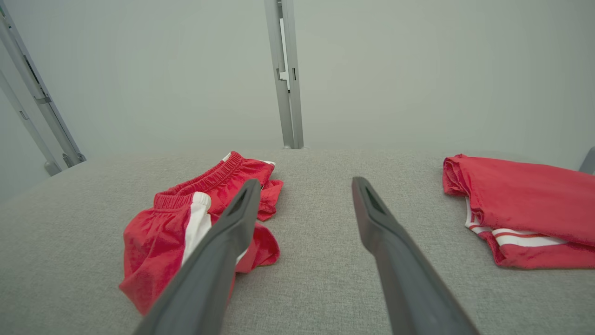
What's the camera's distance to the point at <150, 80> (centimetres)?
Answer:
~81.9 centimetres
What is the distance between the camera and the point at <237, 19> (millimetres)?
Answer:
~679 millimetres
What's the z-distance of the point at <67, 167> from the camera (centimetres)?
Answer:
~103.1 centimetres
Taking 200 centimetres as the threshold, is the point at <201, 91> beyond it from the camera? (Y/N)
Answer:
N
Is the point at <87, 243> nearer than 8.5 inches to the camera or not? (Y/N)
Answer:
N
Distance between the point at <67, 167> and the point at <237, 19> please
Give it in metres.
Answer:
~1.060 metres
